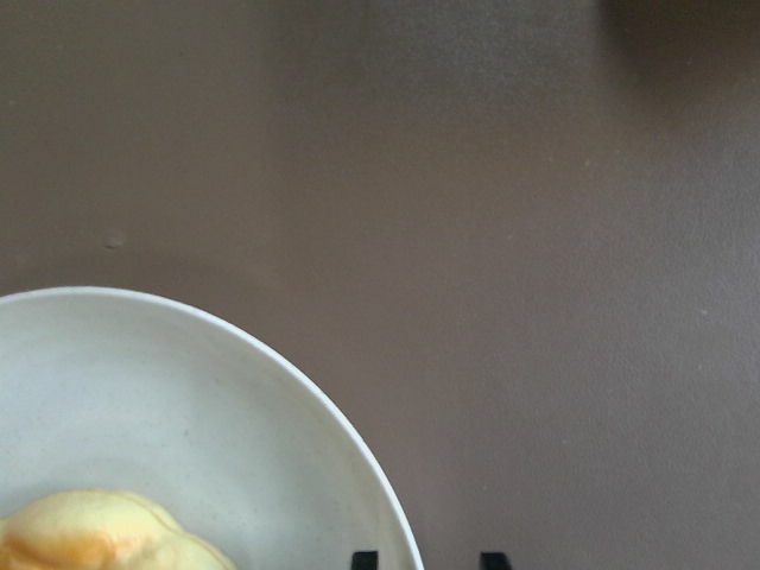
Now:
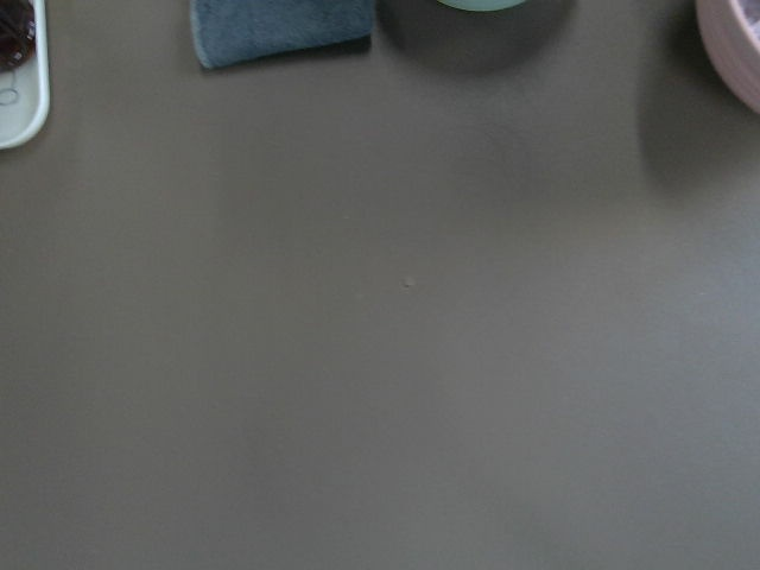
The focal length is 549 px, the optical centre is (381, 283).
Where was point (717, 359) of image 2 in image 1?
[617, 461]
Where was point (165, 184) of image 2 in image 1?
out of view
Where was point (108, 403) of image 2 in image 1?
out of view
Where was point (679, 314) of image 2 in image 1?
[549, 354]
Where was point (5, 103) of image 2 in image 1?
out of view
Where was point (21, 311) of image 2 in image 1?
out of view
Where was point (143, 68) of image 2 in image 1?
out of view
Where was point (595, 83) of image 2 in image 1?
out of view
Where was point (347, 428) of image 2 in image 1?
out of view
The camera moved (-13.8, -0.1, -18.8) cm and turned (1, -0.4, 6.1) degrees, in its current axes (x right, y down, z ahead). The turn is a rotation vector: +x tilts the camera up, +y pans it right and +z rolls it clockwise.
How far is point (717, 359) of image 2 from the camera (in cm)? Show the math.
In image 1: (617, 461)
Lens distortion: small
Without the rotation = (617, 461) rotated by (-1, 0.4, -6.1) degrees = (641, 446)
Disparity in y = 446 - 359 = 87 px
Pixels from centre = 446 - 283 = 163 px
Depth = (focal length · move down - pixels from centre · move ahead) / disparity = (549 · (-0.1) - 163 · (-18.8)) / 87 = (-54.9 - (-3064.4)) / 87 = 3009.5 / 87 = 34.6 cm
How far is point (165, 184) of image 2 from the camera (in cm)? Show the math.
In image 1: out of view, so can't triangulate
Estimated depth ≈ 39.7 cm
